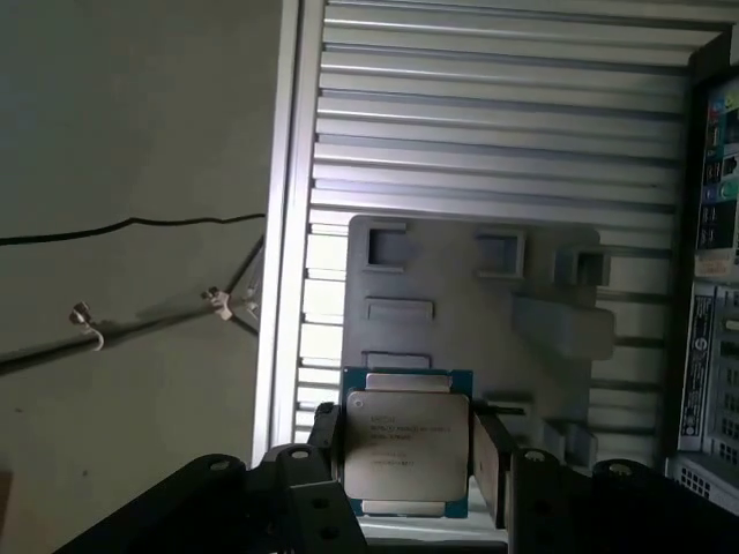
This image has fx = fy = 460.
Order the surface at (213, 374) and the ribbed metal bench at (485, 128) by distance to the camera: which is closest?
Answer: the ribbed metal bench at (485, 128)
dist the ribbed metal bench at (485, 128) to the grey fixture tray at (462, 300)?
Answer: roughly 15.1 centimeters
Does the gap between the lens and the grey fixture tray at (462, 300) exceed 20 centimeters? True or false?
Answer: true
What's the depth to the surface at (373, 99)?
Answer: roughly 39.8 centimeters
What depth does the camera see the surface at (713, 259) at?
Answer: roughly 35.6 centimeters
